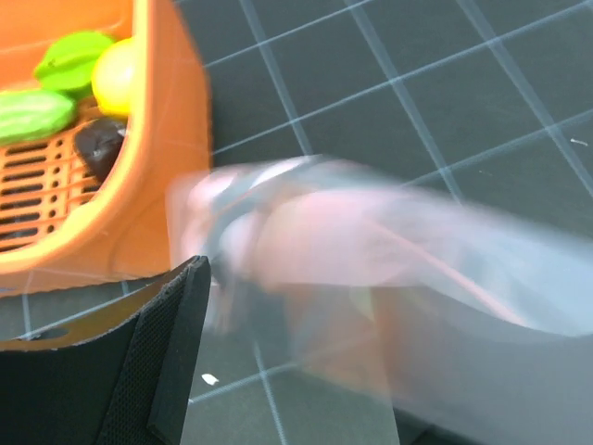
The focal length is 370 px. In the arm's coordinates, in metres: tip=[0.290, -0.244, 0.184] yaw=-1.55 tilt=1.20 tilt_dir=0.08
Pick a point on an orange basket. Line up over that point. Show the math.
Orange basket: pixel (72, 232)
Spot straight below the gripper: (317, 309)
Gap right in the image ~ -0.108 m
Gap up in the image ~ 0.022 m
Image right, in the arm's axes = (cos(yaw), sin(yaw)) = (cos(-1.55), sin(-1.55)) = (0.021, -1.000)
Image up, in the arm's axes = (-sin(yaw), cos(yaw)) = (1.000, 0.021)
Move = gap right * image right + gap up * image up = -0.108 * (0.021, -1.000) + 0.022 * (1.000, 0.021) = (0.020, 0.108) m
Target = tip + move = (0.290, -0.244) + (0.020, 0.108) = (0.310, -0.136) m
Length of the move = sqrt(0.020**2 + 0.108**2) = 0.110 m
Lined up to begin with (within 0.02 m)? 0.110 >= 0.02, so no
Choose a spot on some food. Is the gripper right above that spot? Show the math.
Food: pixel (33, 115)
Spot straight below the gripper: (317, 309)
Gap right in the image ~ -0.266 m
Gap up in the image ~ 0.179 m
Image right, in the arm's axes = (cos(yaw), sin(yaw)) = (cos(-1.55), sin(-1.55)) = (0.021, -1.000)
Image up, in the arm's axes = (-sin(yaw), cos(yaw)) = (1.000, 0.021)
Move = gap right * image right + gap up * image up = -0.266 * (0.021, -1.000) + 0.179 * (1.000, 0.021) = (0.173, 0.270) m
Target = tip + move = (0.290, -0.244) + (0.173, 0.270) = (0.463, 0.026) m
Length of the move = sqrt(0.173**2 + 0.270**2) = 0.321 m
Lined up (within 0.02 m)? 0.321 >= 0.02, so no
